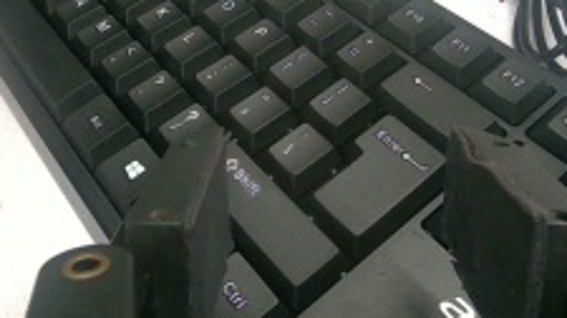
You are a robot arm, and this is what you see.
How much is the width of the Enter key in m?
That'd be about 0.020 meters.
Along the viewing direction, how far away is the black keyboard in m?
0.190 meters, roughly.
Guess the length of the Enter key. I need it in m.
Looks like 0.035 meters.
Depth estimate for the space bar at pixel (x=61, y=82), please. I need it in m.
Approximately 0.177 meters.
